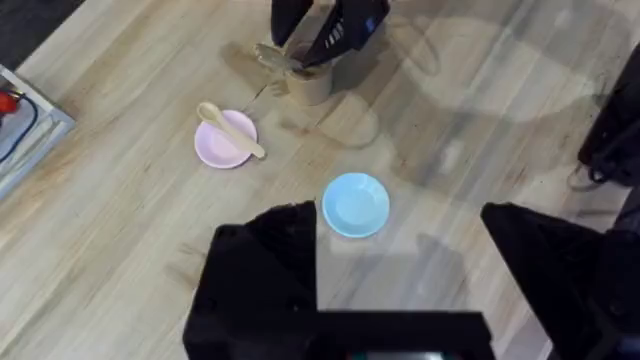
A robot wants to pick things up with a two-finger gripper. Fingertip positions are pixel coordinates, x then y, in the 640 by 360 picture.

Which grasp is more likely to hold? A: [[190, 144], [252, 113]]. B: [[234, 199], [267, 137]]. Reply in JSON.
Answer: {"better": "A", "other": "off_balance"}

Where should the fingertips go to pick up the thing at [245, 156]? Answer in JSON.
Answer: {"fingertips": [[194, 157], [254, 118]]}

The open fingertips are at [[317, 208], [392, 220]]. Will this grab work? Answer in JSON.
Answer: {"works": true}

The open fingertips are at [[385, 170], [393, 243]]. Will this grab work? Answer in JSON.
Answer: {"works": false, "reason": "slips"}

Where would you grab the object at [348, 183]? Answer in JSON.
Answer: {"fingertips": [[319, 196], [392, 216]]}

